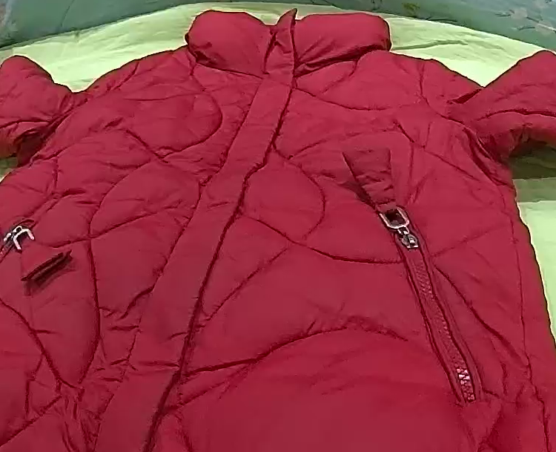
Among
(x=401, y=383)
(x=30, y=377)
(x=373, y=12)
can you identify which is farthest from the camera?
(x=373, y=12)

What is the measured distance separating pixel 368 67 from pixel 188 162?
0.796 feet

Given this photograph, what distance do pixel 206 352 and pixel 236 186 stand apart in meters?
0.150

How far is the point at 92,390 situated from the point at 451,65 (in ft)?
1.851

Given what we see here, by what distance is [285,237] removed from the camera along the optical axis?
0.312 meters

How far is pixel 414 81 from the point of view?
46.9 cm

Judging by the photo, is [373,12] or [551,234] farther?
[373,12]

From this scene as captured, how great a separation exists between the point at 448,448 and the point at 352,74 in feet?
1.407

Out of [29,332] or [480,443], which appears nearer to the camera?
[480,443]

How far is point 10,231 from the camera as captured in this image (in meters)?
0.356

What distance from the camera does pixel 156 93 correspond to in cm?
49.8

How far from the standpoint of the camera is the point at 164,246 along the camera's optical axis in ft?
1.069

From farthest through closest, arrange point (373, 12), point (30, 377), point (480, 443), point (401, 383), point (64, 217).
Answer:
point (373, 12), point (64, 217), point (30, 377), point (401, 383), point (480, 443)

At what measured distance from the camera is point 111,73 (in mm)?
558

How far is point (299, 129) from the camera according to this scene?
17.10 inches

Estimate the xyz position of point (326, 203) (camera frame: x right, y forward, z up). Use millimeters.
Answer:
(35, 336, 17)

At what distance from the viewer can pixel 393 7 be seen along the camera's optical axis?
0.602m

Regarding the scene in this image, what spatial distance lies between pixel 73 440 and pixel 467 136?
0.371 m

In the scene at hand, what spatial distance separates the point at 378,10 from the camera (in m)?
0.611

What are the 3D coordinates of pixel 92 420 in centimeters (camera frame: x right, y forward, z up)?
(-10.9, 23.0, -10.7)

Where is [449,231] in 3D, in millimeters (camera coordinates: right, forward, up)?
(116, 296, 0)

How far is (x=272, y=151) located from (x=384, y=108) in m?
0.122
